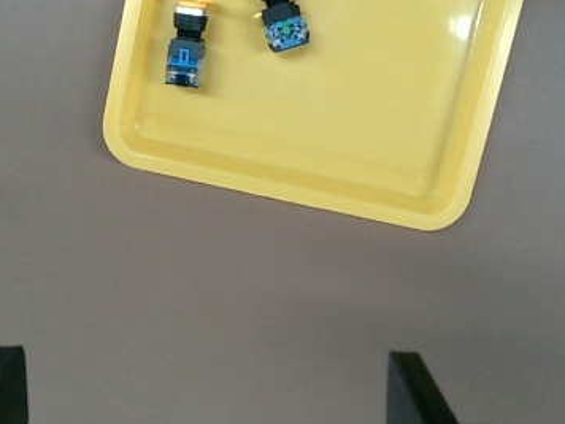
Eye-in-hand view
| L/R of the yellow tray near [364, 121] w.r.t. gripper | right |
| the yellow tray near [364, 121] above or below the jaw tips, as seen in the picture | above |
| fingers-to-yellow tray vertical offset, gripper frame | up by 3.0 centimetres |
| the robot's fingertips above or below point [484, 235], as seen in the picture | below |
